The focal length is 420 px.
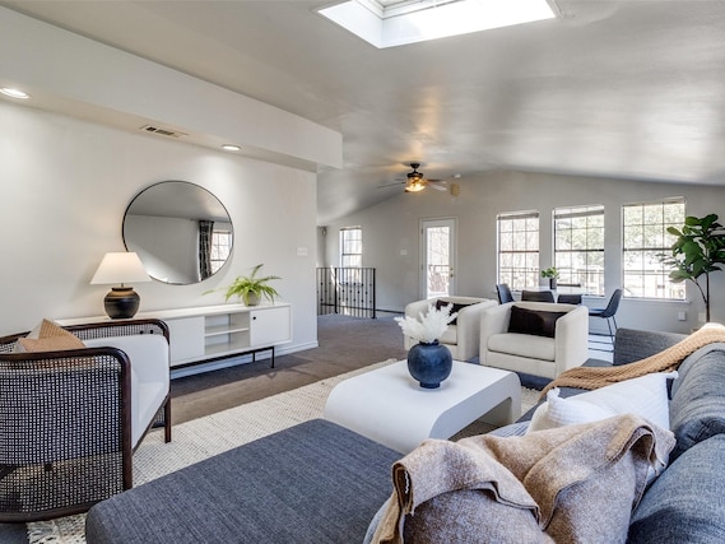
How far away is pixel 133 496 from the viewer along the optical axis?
1.33 metres

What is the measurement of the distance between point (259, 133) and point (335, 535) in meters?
3.75

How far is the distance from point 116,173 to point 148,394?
7.39 ft

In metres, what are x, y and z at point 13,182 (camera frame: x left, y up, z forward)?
(2.55, 0.65, 3.19)

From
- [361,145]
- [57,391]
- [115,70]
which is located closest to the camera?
[57,391]

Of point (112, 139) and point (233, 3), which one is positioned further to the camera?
point (112, 139)

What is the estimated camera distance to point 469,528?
0.63 meters

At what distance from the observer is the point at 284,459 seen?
1538 millimetres

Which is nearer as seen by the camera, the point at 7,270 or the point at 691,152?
the point at 7,270

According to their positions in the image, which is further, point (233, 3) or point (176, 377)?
point (176, 377)

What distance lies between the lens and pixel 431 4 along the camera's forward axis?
7.92 ft

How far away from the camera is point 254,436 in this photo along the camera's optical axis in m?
2.79

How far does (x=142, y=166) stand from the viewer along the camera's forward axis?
3.87m

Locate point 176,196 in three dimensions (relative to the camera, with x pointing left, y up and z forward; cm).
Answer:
(178, 72, 412)

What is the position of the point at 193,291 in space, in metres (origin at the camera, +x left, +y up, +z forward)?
(1.69, -0.19, 4.30)

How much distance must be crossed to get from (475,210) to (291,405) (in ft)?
18.9

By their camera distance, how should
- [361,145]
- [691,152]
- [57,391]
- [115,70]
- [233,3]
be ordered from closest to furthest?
1. [57,391]
2. [233,3]
3. [115,70]
4. [691,152]
5. [361,145]

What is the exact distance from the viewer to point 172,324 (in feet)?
12.1

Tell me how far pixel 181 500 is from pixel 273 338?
3202 millimetres

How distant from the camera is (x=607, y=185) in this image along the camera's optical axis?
6366 millimetres

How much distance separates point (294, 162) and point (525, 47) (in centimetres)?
296

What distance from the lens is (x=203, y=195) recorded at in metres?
4.30

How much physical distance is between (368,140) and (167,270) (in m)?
2.73
